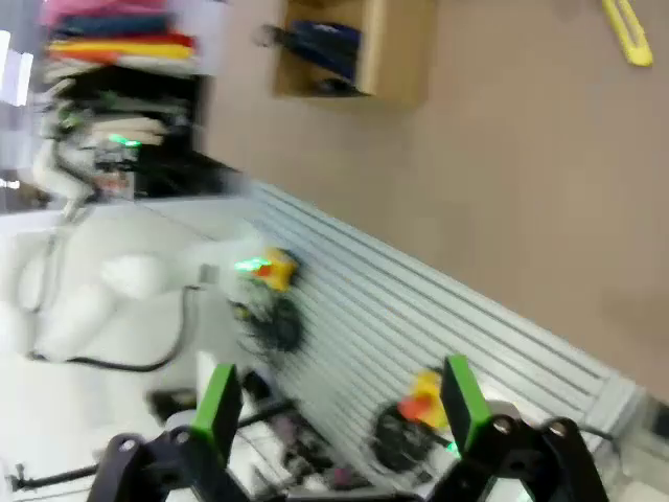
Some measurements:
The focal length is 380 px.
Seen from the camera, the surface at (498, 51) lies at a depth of 35.5 centimeters.
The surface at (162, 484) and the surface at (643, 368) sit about 41.1 centimeters from each other.
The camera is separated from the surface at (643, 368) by 28.1 centimeters.
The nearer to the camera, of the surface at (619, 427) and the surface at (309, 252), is the surface at (619, 427).
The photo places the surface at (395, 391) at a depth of 72.6 centimeters.
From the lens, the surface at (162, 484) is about 8.7 centimeters away.
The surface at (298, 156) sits 66.1 centimeters from the camera.
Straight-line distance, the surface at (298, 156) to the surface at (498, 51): 39.7 centimeters.
